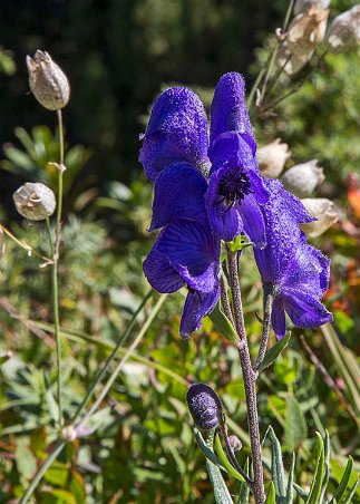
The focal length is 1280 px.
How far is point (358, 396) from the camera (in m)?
0.376
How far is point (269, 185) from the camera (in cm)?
27.2
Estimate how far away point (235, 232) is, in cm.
26.3
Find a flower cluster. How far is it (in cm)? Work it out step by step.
Position in the image: (220, 204)
Edge pixels: (173, 88), (278, 333)
Size in pixels = √((278 - 173)² + (333 - 88)²) = 267 px
Physical size ≈ 5.6 cm
Distance from the camera = focal length · physical size / size in pixels = 1280 · 5.6 / 267 = 26.8 cm
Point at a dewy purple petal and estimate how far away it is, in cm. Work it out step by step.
Position in the image: (175, 132)
Edge pixels: (154, 181), (191, 90)
Size in pixels = √((191 - 154)² + (181 - 90)²) = 98 px
Physical size ≈ 2.2 cm
Distance from the camera = focal length · physical size / size in pixels = 1280 · 2.2 / 98 = 28.7 cm
